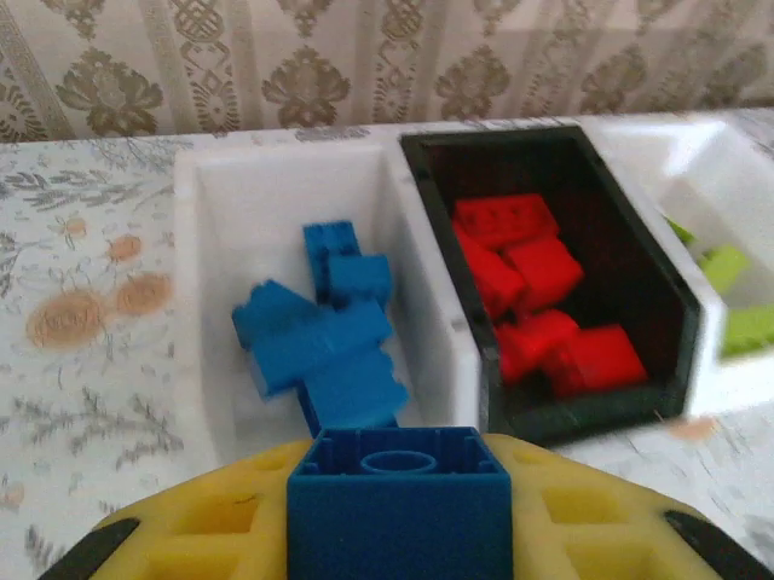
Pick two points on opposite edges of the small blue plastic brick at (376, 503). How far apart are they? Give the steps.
Actual size ≈ 3.2 cm
Endpoints: (287, 503), (510, 503)
Size in pixels = 510 - 287 = 223 px
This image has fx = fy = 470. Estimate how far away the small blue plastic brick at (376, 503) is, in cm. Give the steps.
Distance from the camera = focal length * actual size / size in pixels = 470 * 3.2 / 223 = 6.7 cm
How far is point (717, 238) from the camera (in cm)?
33.6
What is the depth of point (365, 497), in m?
0.07
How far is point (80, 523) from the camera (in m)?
0.22
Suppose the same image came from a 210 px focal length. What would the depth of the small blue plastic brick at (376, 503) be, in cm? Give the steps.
Distance from the camera = focal length * actual size / size in pixels = 210 * 3.2 / 223 = 3.0 cm
